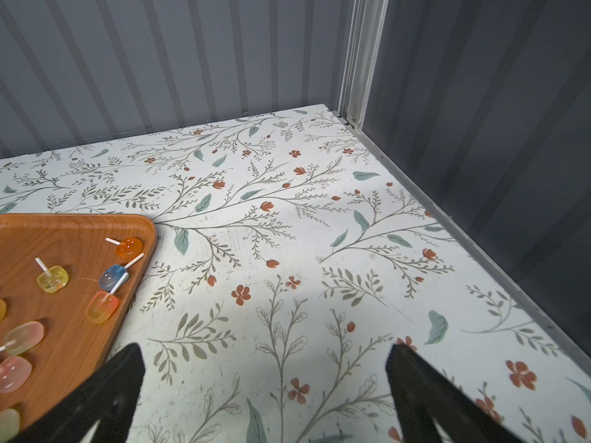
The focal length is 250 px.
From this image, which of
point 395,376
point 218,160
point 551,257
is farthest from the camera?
point 218,160

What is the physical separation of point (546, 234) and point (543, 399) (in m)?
0.14

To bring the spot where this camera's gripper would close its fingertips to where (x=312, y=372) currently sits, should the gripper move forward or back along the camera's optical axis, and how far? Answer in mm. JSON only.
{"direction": "forward", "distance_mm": 79}

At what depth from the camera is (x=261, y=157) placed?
34.7 centimetres

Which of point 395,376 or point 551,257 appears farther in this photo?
point 551,257

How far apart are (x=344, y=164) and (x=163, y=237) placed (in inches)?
9.38

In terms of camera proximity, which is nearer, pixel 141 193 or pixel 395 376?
pixel 395 376

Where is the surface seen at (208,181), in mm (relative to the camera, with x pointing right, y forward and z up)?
(-114, 310, 49)

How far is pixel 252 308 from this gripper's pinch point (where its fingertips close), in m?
0.11

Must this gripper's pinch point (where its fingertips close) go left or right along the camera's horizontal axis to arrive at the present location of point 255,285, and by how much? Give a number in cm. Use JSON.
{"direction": "left", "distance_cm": 2.6}

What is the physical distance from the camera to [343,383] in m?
0.17

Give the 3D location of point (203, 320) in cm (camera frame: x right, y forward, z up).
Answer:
(-7.5, 19.3, -7.4)

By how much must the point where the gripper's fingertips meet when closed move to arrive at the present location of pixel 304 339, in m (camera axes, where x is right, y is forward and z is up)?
(0.016, 0.093, -0.033)

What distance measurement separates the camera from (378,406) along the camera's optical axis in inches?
6.47

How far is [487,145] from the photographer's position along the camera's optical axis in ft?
0.93

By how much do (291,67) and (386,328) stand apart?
39.4cm

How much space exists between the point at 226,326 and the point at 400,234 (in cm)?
18.3

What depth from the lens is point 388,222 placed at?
270 millimetres

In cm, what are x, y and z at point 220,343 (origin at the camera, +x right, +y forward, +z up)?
(-5.7, 18.3, -8.6)

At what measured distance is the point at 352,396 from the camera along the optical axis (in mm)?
167

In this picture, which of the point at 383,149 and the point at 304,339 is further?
the point at 383,149

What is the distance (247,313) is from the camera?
199 millimetres

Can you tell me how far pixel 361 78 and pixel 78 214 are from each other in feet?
1.52

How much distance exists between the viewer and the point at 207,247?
240mm

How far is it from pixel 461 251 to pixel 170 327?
0.866 feet

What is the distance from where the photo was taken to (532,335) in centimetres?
20.0

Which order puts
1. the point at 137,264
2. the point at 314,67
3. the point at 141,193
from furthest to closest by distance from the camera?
the point at 314,67 > the point at 141,193 > the point at 137,264
